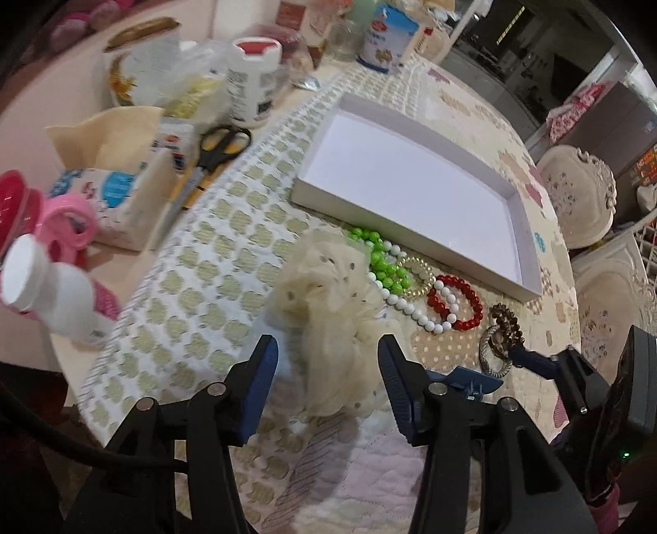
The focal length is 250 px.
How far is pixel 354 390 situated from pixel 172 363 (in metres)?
0.129

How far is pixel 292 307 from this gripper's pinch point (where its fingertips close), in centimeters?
2.7

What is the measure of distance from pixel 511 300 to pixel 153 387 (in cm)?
39.7

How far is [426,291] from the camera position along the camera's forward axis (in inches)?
8.79

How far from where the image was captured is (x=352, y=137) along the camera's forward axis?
0.290 metres

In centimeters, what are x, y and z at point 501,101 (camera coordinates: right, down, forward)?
(214.4, -216.7, 201.2)

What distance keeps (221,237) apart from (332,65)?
1.525ft

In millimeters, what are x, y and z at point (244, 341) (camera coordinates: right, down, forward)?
(-62, 48, 173)

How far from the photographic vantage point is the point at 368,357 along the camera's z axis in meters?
0.156

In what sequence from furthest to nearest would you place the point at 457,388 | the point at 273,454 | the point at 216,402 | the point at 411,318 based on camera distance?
the point at 411,318 > the point at 457,388 > the point at 273,454 > the point at 216,402

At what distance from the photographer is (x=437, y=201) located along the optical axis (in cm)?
28.7

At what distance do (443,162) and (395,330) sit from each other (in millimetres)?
276

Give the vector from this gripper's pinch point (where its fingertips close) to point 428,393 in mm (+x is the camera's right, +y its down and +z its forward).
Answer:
(33, 4, -58)

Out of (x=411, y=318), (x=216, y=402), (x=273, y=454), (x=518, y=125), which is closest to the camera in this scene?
(x=216, y=402)

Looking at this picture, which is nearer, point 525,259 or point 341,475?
point 341,475

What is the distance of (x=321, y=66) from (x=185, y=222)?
0.436 metres

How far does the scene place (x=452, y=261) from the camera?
23.9 cm

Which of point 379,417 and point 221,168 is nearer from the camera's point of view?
point 379,417

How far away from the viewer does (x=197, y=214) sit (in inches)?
7.71

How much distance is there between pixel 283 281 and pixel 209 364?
0.090 m

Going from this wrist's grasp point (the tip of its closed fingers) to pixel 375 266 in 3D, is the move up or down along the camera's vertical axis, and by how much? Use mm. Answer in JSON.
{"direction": "up", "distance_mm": 43}

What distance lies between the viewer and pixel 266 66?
0.187 meters

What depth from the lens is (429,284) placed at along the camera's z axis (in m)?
0.221

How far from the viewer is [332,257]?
6.41 inches

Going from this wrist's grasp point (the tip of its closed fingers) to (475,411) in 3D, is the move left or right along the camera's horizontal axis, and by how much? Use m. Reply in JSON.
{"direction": "right", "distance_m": 0.050}

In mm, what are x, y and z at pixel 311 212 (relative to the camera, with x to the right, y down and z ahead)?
(-16, -59, 230)

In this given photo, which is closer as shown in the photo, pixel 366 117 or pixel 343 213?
pixel 343 213
